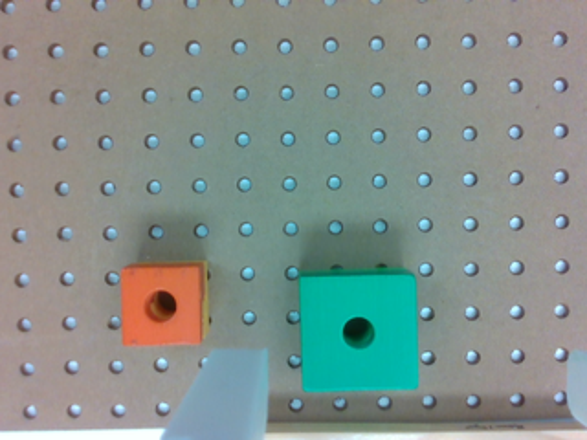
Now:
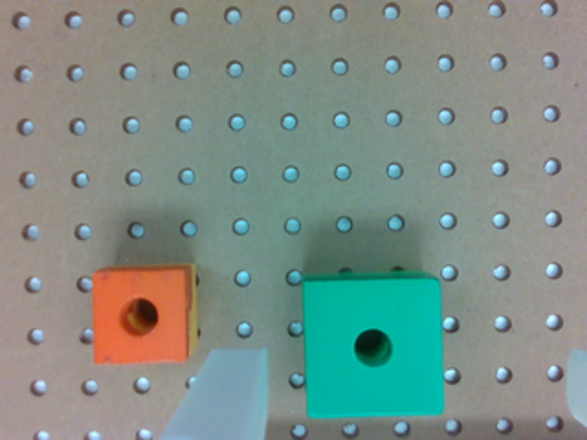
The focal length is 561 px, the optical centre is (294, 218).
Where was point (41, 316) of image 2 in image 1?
[74, 305]
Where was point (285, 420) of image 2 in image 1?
[284, 395]
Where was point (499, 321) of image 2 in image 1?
[469, 311]
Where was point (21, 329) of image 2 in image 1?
[56, 316]
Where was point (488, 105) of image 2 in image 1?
[460, 124]
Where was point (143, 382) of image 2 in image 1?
[162, 362]
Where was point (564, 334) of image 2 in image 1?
[525, 322]
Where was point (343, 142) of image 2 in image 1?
[335, 156]
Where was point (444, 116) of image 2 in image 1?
[422, 134]
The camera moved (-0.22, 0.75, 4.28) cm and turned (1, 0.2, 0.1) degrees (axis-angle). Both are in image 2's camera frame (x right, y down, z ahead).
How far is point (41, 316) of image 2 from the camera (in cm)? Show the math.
Match in image 1: (74, 305)
Lens distortion: small
Without the rotation = (74, 305) rotated by (-1, -0.2, -0.1) degrees = (71, 316)
Shift in x = 71 - 41 = 30 px
Pixels from centre = 71 - 294 = -223 px
Depth = (focal length · move right - pixels from centre · move ahead) / shift = (561 · (-0.22) - (-223) · 4.28) / 30 = (-123.42 - (-954.44)) / 30 = 831.02 / 30 = 27.7 cm
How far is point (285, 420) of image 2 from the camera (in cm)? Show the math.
Match in image 1: (284, 395)
Lens distortion: small
Without the rotation = (284, 395) rotated by (-1, -0.2, -0.1) degrees = (282, 406)
Shift in y = 406 - 420 = -14 px
Pixels from centre = 406 - 218 = 188 px
Depth = (focal length · move down - pixels from centre · move ahead) / shift = (561 · 0.75 - 188 · 4.28) / (-14) = (420.75 - 804.64) / (-14) = -383.89 / (-14) = 27.4 cm
